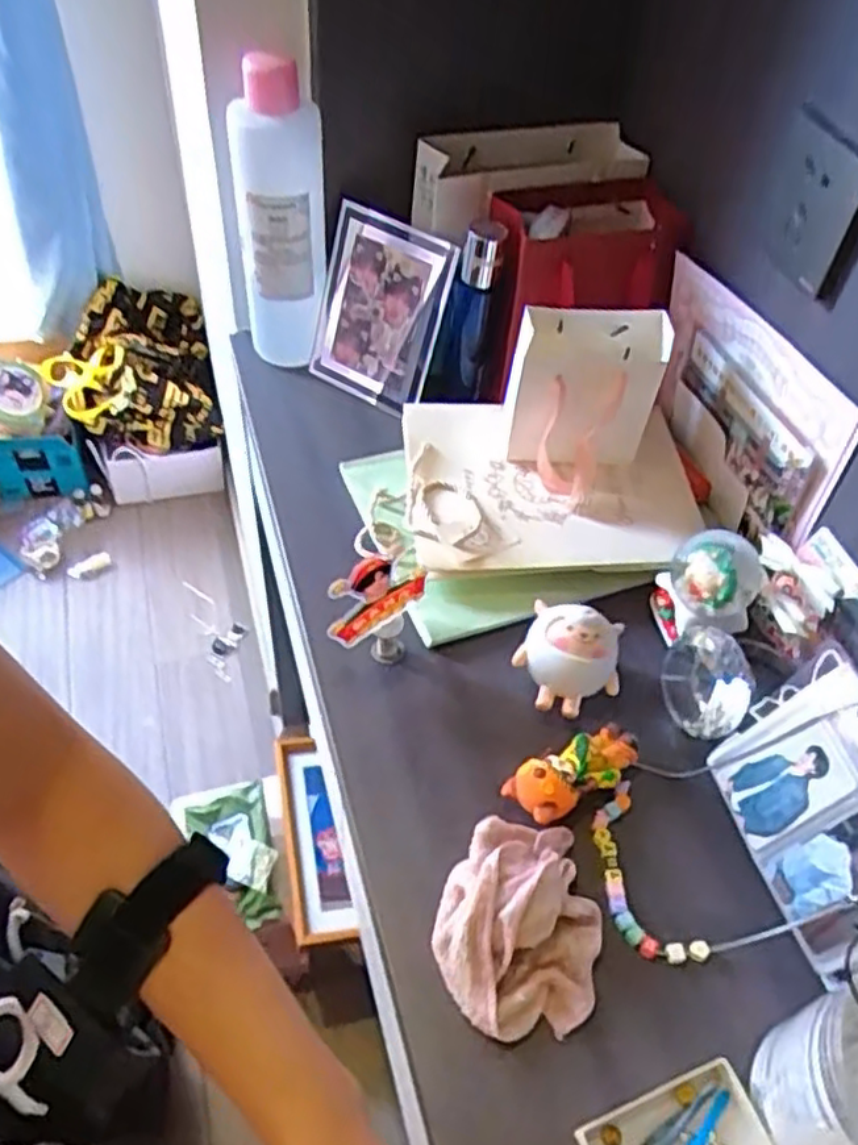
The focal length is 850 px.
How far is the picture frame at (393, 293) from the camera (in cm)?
78.6
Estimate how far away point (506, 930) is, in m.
0.486
